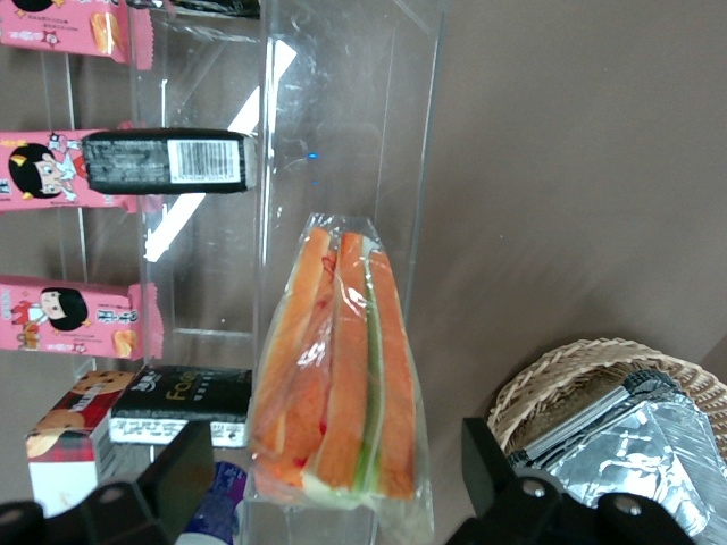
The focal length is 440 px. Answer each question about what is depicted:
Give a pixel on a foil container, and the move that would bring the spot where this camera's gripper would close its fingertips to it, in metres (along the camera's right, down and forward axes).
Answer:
(625,436), offset (0.221, 0.082, 0.203)

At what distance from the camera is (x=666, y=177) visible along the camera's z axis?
14.34 inches

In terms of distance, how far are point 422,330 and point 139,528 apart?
12.72 inches

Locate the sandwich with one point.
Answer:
[342,376]

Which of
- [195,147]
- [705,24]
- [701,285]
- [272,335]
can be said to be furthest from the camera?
[701,285]

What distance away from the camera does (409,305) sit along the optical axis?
1.252 ft

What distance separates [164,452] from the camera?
11.7 cm

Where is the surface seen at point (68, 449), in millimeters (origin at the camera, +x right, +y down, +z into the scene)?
(-190, 112, 275)

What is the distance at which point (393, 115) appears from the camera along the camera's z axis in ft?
1.104

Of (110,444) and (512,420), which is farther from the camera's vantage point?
(512,420)

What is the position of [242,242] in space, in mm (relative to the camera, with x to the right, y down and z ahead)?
(-102, -25, 355)

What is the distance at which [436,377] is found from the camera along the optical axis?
404 mm

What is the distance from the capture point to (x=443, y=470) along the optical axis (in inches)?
17.10

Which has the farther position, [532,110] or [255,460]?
[532,110]

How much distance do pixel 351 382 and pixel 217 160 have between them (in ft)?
0.412

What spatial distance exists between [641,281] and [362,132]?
27.9 cm

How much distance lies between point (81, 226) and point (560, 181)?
38.8 centimetres

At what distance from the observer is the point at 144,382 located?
10.13 inches

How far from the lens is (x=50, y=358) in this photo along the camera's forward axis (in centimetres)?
37.4
